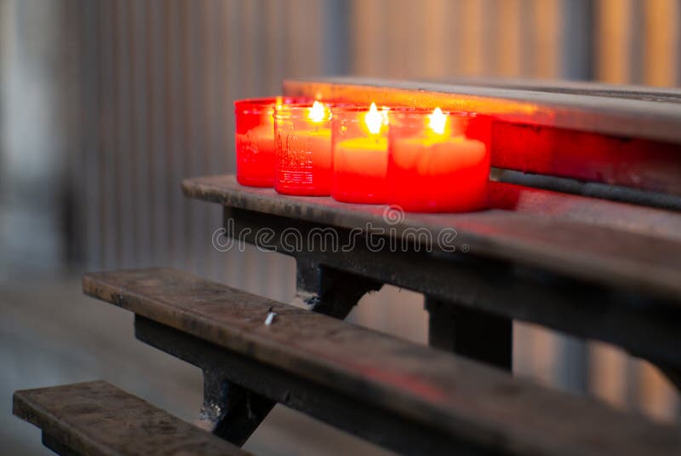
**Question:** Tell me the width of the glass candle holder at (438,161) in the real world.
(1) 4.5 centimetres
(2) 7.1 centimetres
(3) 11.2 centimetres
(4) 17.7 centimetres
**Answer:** (2)

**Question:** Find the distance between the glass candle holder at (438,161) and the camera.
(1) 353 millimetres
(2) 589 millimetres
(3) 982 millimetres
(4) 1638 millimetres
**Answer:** (3)

